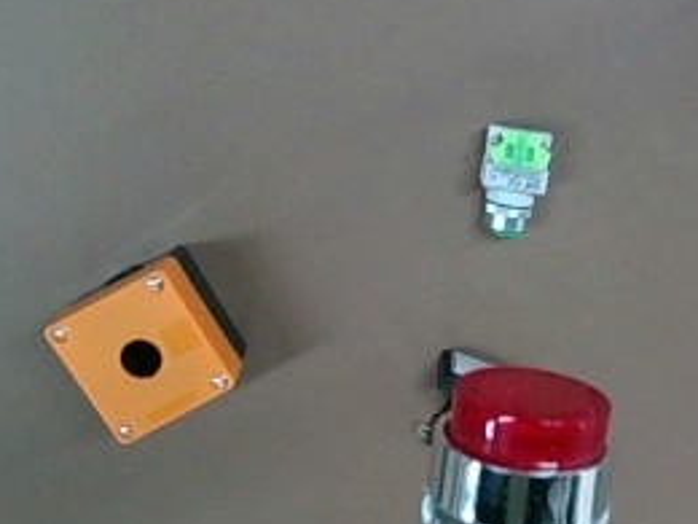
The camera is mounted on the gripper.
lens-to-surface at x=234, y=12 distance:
607mm.
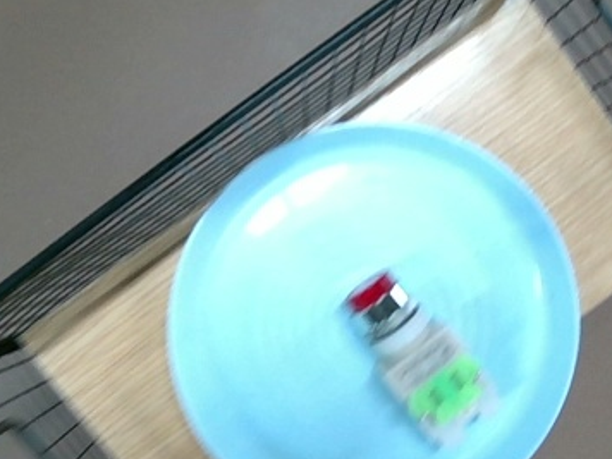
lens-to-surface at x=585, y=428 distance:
478mm.
